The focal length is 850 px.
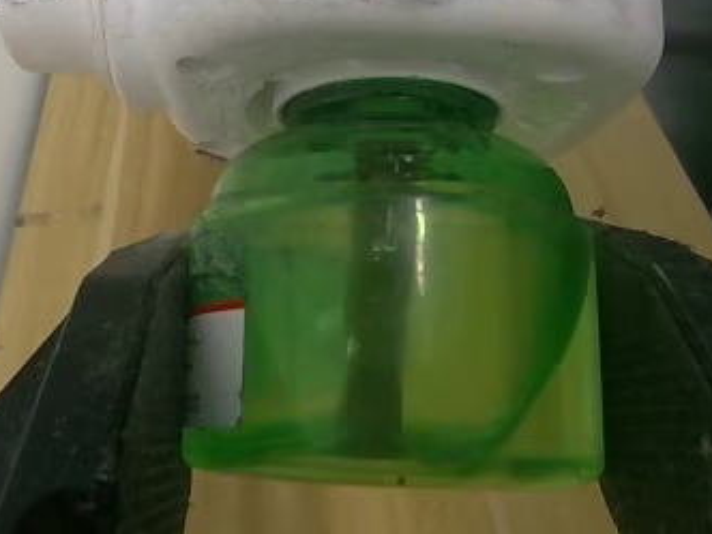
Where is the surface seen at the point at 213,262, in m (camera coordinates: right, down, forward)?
(-0.014, 0.000, 0.082)

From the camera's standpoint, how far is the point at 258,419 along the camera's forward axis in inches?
2.97

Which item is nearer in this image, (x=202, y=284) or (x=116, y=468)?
(x=116, y=468)

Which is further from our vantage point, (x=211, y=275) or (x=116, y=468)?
(x=211, y=275)

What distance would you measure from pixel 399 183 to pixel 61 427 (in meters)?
0.034

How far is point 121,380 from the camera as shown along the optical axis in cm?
6.7

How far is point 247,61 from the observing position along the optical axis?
7.2cm

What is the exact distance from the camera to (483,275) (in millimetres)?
74

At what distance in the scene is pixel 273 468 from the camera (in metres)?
0.075

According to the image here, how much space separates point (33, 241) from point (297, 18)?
34.3 cm

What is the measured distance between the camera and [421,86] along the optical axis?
7.7cm

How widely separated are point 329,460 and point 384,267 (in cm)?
1.7

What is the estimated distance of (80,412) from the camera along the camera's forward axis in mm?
64

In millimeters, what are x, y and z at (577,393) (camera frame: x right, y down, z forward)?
(20, 11, 78)

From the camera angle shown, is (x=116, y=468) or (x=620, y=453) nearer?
(x=116, y=468)

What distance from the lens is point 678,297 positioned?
2.90 inches

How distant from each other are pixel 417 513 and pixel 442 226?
0.671 feet
